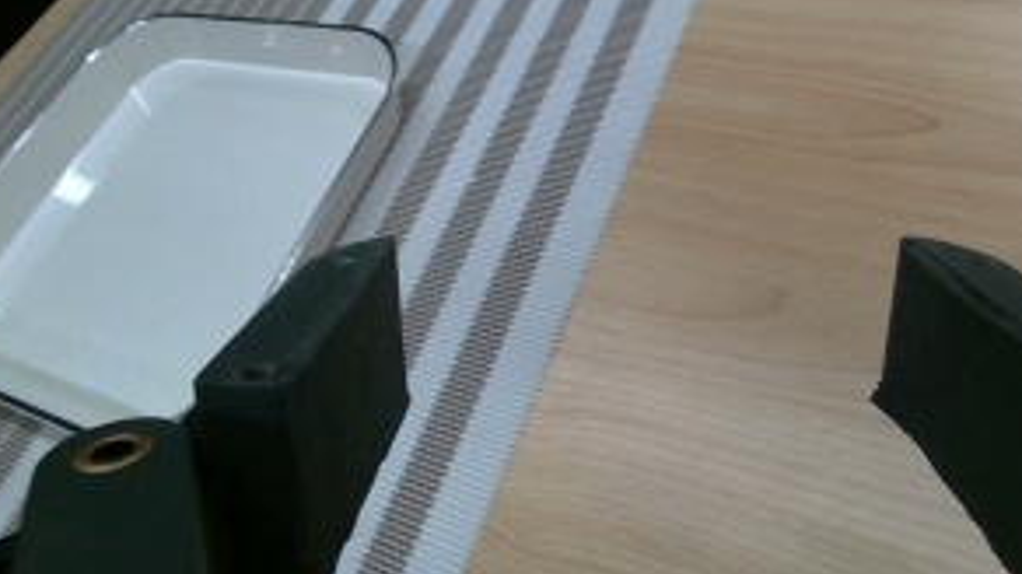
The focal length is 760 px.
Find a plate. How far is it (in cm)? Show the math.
Position in the image: (180, 180)
Edge pixels: (0, 397), (315, 26)
Size in the image = √((315 - 0)² + (397 - 26)²) = 487 px
Actual size ≈ 16.1 cm
Depth = focal length · actual size / size in the image = 760 · 16.1 / 487 = 25.1 cm
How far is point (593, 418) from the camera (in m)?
0.187
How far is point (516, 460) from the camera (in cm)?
18.6
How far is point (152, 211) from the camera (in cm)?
27.0
